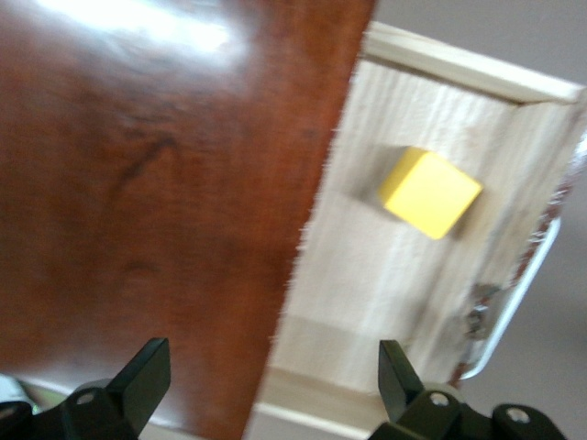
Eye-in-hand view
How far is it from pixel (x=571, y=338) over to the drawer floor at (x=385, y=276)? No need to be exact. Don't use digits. Thirty-one centimetres.
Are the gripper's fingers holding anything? No, the gripper's fingers aren't holding anything.
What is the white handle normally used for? Pulling something open or closed
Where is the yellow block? The yellow block is inside the open wooden drawer.
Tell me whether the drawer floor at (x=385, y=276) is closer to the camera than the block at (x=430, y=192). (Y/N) N.
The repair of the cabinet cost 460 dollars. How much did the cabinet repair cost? The cabinet repair cost 460 dollars.
